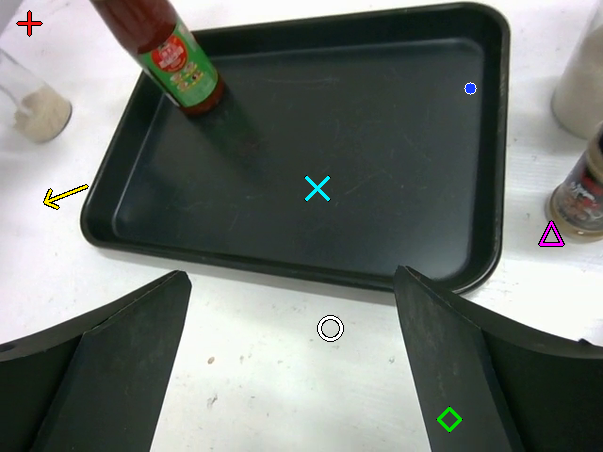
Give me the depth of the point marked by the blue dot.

Roughly 28.8 centimeters.

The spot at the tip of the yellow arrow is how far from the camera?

Roughly 39.0 centimeters.

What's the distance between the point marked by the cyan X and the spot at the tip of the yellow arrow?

Roughly 30.0 centimeters.

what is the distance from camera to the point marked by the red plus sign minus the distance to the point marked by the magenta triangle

Roughly 31.8 centimeters.

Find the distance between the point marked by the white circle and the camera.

Roughly 25.4 centimeters.

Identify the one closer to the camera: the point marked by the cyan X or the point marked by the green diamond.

The point marked by the green diamond.

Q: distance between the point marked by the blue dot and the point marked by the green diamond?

Roughly 26.9 centimeters.

